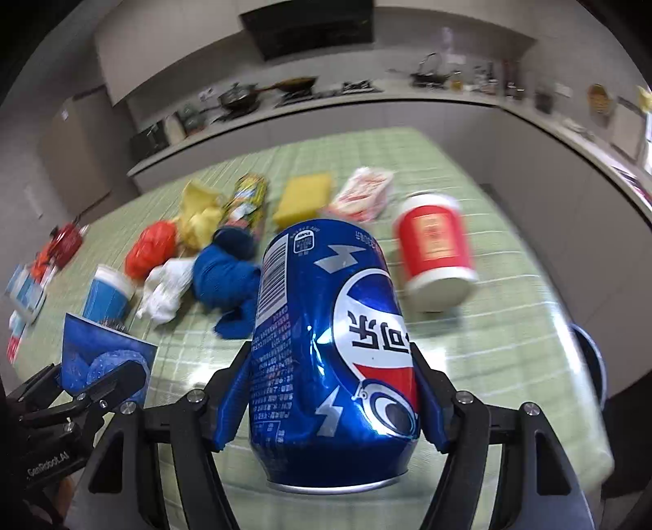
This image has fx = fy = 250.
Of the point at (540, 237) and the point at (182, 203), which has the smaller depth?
point at (182, 203)
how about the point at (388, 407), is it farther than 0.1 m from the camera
No.
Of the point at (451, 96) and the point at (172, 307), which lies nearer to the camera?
point at (172, 307)
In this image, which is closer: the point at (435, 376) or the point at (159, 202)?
point at (435, 376)
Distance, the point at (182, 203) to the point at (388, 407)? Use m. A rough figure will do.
0.31
